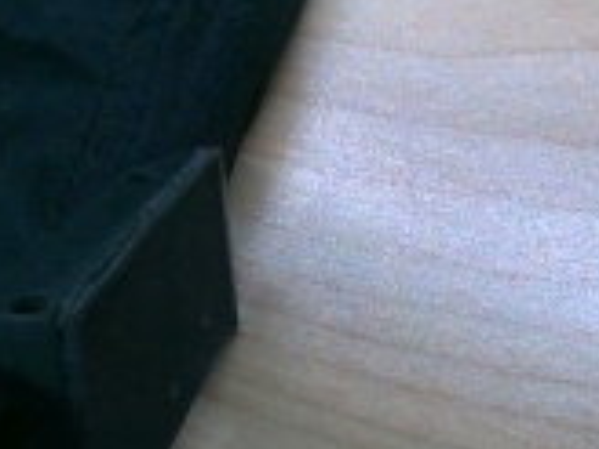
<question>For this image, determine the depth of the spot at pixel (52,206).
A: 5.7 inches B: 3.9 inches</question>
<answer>B</answer>
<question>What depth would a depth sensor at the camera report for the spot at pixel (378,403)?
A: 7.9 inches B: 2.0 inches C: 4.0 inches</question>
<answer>C</answer>
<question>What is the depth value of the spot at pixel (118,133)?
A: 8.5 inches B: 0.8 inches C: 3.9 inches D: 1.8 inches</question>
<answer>C</answer>
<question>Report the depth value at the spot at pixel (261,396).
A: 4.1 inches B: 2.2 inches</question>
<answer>A</answer>
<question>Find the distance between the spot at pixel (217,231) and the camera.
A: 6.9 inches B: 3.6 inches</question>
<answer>B</answer>
